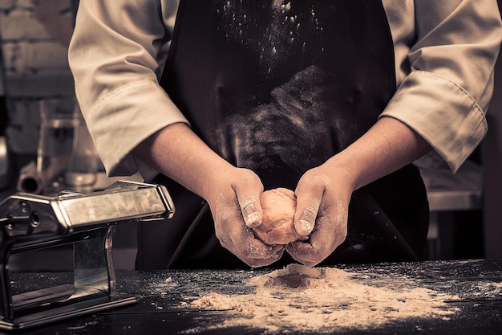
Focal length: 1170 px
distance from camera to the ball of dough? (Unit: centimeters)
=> About 168 centimetres.
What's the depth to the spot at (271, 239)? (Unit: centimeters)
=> Roughly 168 centimetres from the viewpoint.
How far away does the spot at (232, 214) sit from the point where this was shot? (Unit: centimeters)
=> The depth is 169 centimetres.
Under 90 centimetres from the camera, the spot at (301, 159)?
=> no
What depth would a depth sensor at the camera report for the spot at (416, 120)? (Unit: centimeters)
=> The spot at (416, 120) sits about 190 centimetres away.
